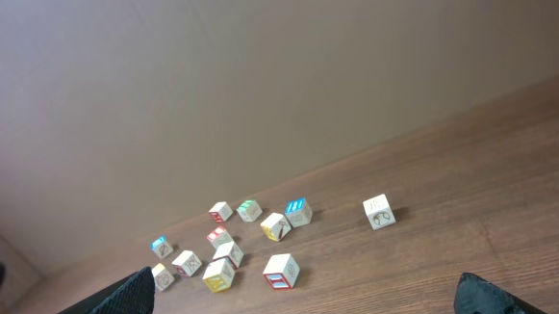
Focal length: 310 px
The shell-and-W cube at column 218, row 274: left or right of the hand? left
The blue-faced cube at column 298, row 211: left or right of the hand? left
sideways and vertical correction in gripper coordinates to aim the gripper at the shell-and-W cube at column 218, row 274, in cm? 11.9 left, 23.1 down
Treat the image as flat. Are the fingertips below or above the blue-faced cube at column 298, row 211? below
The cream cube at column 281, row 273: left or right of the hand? left
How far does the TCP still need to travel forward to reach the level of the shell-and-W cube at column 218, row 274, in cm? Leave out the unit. 25.5
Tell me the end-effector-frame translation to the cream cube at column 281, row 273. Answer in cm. 2.9 left, 18.7 down, 21.1 forward
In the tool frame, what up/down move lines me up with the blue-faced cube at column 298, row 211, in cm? 17.9 down
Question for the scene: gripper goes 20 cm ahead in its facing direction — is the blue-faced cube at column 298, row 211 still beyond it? yes
